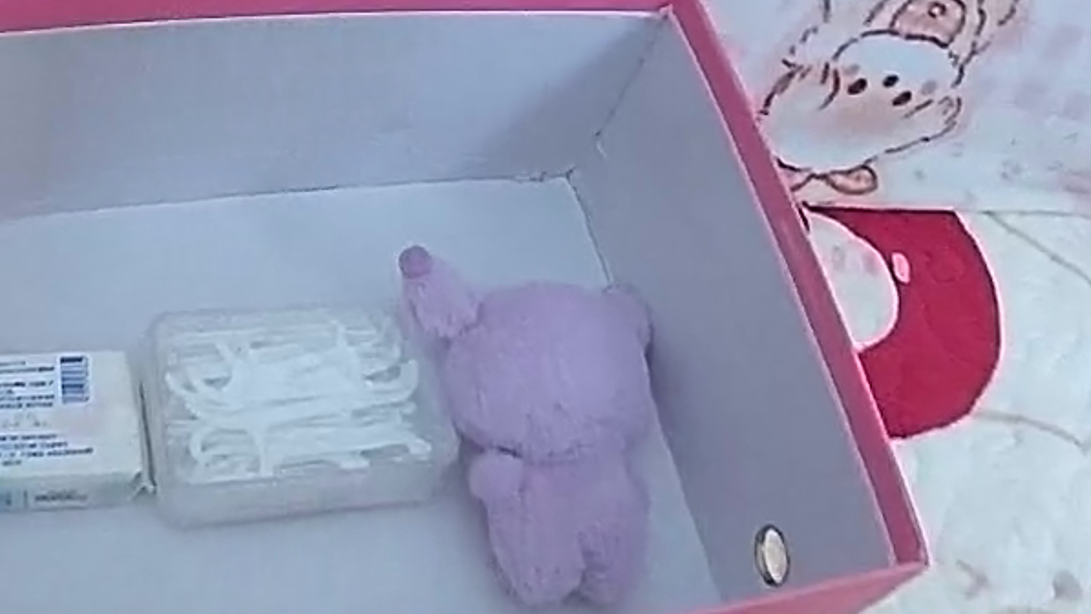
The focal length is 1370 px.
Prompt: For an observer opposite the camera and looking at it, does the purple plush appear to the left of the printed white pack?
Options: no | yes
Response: yes

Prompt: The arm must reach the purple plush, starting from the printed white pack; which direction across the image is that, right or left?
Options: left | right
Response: right

